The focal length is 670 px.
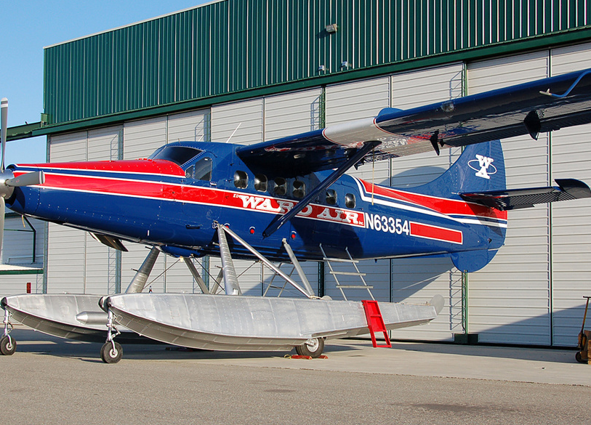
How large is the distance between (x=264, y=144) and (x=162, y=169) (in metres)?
1.85

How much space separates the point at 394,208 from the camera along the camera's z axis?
47.0 ft

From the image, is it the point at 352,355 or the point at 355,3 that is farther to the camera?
the point at 355,3

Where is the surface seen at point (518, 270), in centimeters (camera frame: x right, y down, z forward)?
(552, 144, 1627)

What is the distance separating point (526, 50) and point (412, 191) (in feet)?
15.8

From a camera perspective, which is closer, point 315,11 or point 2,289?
point 315,11

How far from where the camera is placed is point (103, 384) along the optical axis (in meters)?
7.65

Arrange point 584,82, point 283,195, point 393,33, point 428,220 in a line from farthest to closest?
point 393,33 → point 428,220 → point 283,195 → point 584,82

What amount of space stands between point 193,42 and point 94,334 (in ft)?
42.4

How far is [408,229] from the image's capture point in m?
14.5

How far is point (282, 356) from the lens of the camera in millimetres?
12310

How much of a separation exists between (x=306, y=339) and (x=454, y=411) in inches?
210

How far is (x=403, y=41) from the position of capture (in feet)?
60.1

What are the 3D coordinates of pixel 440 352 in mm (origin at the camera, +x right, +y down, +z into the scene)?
(3132, 3036, 14293)

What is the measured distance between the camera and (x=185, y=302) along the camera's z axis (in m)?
10.0

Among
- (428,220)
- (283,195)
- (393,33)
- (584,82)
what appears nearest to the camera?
(584,82)

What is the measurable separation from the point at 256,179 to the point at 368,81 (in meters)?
7.92

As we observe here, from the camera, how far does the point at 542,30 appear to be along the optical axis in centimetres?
1612

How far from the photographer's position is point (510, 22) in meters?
16.6

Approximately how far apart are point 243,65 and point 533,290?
37.3 feet

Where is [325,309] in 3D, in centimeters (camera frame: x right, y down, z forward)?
(52, 169, 1164)

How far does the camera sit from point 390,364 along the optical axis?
1137 centimetres
